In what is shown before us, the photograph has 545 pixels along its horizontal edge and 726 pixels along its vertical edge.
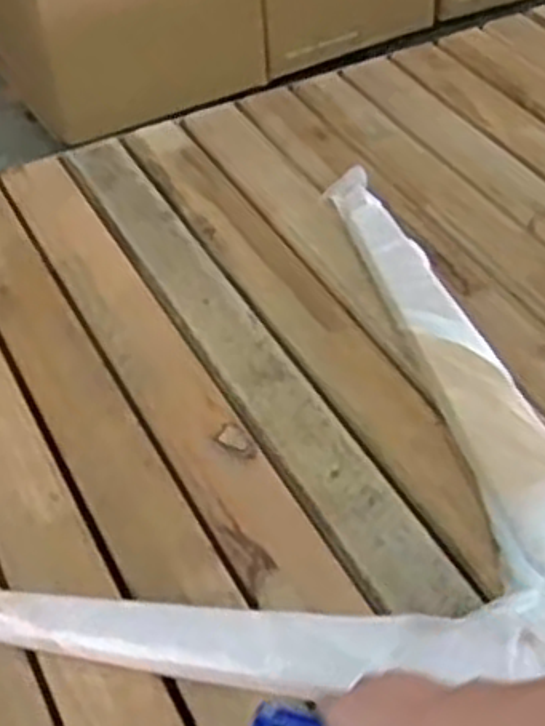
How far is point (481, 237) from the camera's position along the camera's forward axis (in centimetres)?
130.8

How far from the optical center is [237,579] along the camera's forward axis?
3.433 ft

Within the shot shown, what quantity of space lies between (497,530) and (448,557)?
0.068 meters

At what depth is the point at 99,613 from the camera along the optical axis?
3.162ft

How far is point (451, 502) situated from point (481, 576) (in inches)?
3.34

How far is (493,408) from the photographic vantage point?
3.686ft

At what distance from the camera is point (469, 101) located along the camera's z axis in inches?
60.75

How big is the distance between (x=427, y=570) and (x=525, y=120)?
32.78 inches

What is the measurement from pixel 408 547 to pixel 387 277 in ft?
1.081

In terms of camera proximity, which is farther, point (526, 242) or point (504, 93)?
point (504, 93)

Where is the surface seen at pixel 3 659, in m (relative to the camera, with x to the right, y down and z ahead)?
(-0.254, 0.280, 0.980)

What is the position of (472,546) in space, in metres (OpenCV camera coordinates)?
(0.211, 0.192, 1.059)

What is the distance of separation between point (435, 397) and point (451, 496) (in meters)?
0.120

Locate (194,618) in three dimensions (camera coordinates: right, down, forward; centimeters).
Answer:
(-7.3, 23.8, 95.9)

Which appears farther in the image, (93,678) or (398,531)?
(398,531)

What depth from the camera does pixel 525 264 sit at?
130.3cm

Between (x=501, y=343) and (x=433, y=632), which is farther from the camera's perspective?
(x=501, y=343)

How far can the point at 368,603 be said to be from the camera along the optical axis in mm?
1028

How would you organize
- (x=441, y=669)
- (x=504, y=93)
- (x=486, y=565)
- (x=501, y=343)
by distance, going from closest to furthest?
(x=441, y=669)
(x=486, y=565)
(x=501, y=343)
(x=504, y=93)

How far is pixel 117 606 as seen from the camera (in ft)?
3.168

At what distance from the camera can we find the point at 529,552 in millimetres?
1002

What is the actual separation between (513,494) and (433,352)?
197mm

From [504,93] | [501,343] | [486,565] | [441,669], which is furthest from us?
[504,93]
